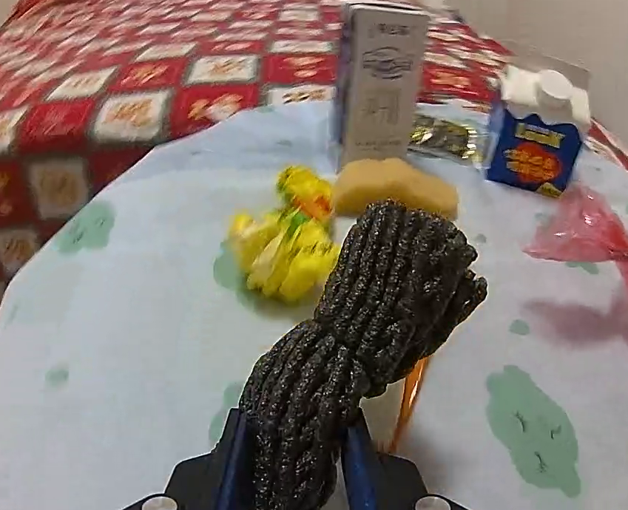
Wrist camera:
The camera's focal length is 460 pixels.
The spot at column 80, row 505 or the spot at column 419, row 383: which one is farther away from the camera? spot at column 419, row 383
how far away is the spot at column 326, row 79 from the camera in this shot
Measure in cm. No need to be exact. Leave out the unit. 51
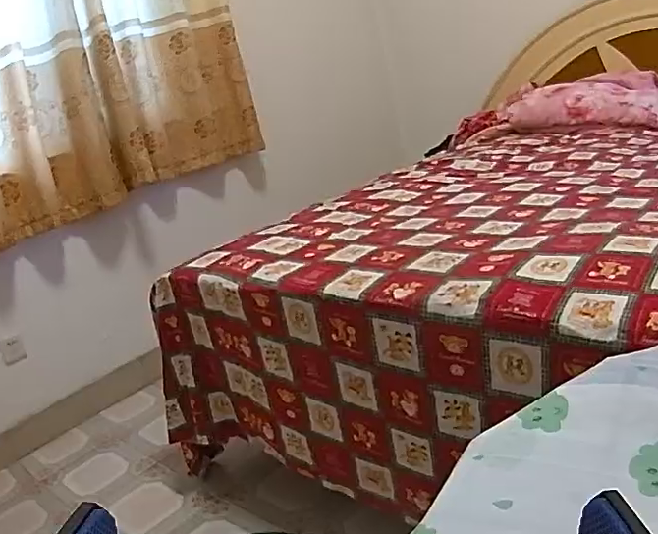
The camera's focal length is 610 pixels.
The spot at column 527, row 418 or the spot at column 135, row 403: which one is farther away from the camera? spot at column 135, row 403
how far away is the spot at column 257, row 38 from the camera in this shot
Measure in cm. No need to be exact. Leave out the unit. 251
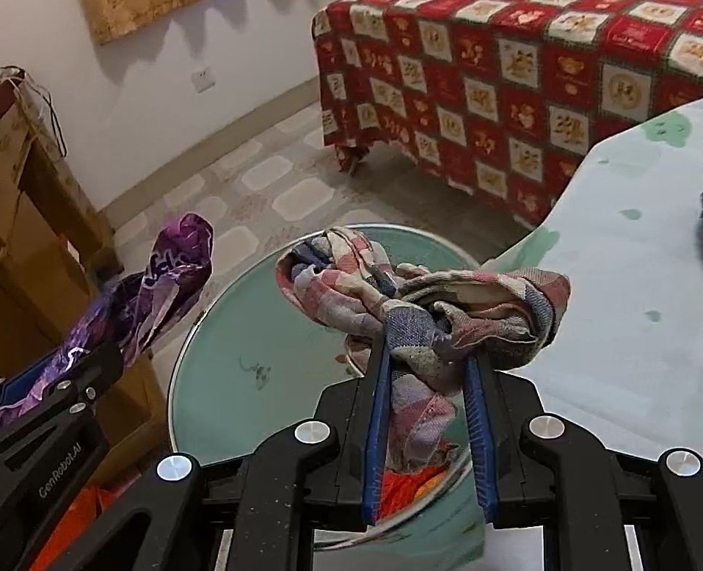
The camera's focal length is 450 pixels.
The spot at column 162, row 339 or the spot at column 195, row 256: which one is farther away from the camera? spot at column 162, row 339
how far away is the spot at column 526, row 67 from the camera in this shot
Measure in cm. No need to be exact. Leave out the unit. 62
